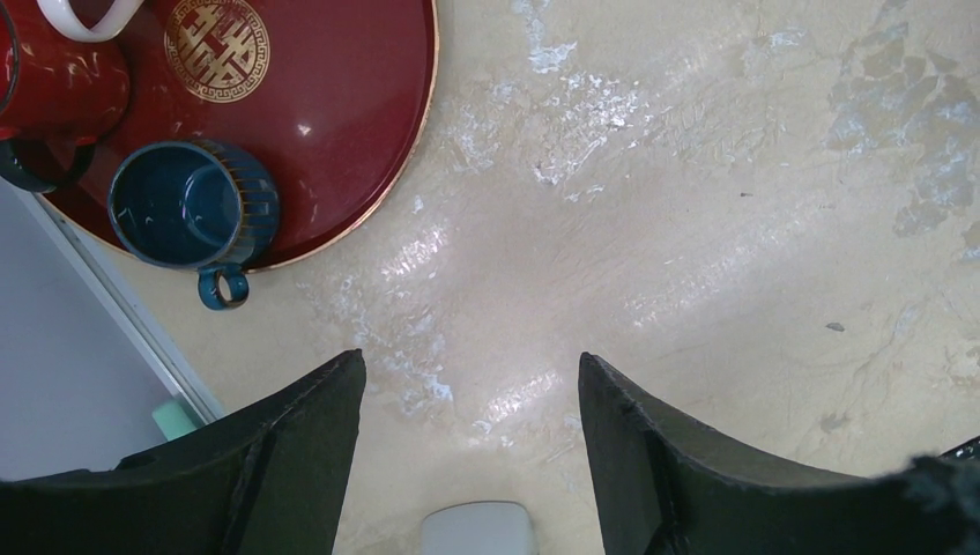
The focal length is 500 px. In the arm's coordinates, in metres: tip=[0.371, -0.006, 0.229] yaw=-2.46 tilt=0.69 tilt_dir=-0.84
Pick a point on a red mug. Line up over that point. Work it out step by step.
Red mug: at (58, 81)
Where the gripper would land: (493, 270)
Gap right in the image ≈ -0.243 m
Gap up in the image ≈ 0.113 m
Image right, in the arm's axes = (cos(yaw), sin(yaw)) = (cos(-2.46), sin(-2.46)) = (-0.777, -0.630)
Image up, in the arm's axes = (-sin(yaw), cos(yaw)) = (0.630, -0.777)
Move = gap right × image right + gap up × image up = -0.243 × (-0.777, -0.630) + 0.113 × (0.630, -0.777) = (0.260, 0.065) m
Goal = tip + move = (0.371, -0.006) + (0.260, 0.065) = (0.631, 0.059) m
Length of the move = √(0.260² + 0.065²) = 0.268 m
Lined up before the move (within 0.02 m)? 0.268 ≥ 0.02, so no
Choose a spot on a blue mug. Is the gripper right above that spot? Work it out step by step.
Blue mug: at (191, 214)
Where the gripper would land: (493, 270)
Gap right in the image ≈ -0.208 m
Gap up in the image ≈ 0.039 m
Image right, in the arm's axes = (cos(yaw), sin(yaw)) = (cos(-2.46), sin(-2.46)) = (-0.777, -0.630)
Image up, in the arm's axes = (-sin(yaw), cos(yaw)) = (0.630, -0.777)
Move = gap right × image right + gap up × image up = -0.208 × (-0.777, -0.630) + 0.039 × (0.630, -0.777) = (0.186, 0.101) m
Goal = tip + move = (0.371, -0.006) + (0.186, 0.101) = (0.557, 0.095) m
Length of the move = √(0.186² + 0.101²) = 0.212 m
Lined up (within 0.02 m)? 0.212 ≥ 0.02, so no
